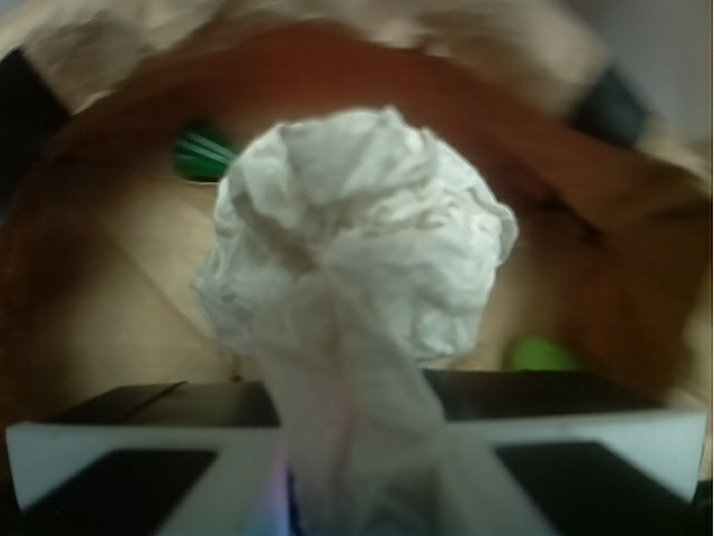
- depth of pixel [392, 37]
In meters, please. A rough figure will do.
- Approx. 0.10 meters
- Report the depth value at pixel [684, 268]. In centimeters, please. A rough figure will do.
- Approx. 10 centimeters
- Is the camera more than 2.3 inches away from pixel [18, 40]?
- Yes
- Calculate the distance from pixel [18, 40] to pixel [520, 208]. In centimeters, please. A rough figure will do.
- Approx. 21 centimeters
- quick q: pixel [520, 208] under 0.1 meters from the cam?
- No
